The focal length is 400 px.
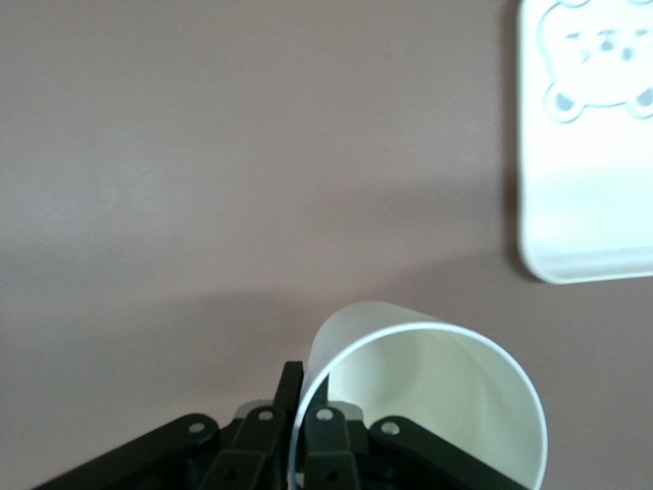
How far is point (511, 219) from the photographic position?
0.295 metres

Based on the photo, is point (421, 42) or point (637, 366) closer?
point (421, 42)

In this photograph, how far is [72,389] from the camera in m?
0.289

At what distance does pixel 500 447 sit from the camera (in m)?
0.159

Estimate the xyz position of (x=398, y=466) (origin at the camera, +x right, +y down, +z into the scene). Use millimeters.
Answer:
(18, 56, 102)

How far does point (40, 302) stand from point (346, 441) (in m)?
0.271

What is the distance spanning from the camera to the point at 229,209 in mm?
279

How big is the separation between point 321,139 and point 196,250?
119 millimetres

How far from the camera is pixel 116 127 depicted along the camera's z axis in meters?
0.267

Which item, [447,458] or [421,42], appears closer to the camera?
[447,458]

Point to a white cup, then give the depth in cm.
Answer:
[429,398], 19.8 cm

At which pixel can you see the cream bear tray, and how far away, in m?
(582, 204), 0.294 m

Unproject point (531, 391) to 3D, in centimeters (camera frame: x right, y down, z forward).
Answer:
(7.7, 5.4, 15.0)

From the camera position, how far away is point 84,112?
0.264 m

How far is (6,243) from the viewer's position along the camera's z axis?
272 millimetres

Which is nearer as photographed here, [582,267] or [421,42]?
[421,42]

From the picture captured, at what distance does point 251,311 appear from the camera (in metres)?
0.290

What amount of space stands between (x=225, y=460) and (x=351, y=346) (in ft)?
0.179

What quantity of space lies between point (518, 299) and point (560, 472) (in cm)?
15.6
